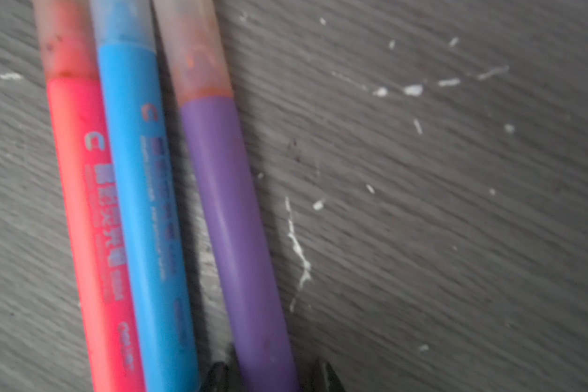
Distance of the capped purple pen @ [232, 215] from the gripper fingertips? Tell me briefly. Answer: The capped purple pen @ [232, 215] is located 49 mm from the end effector's fingertips.
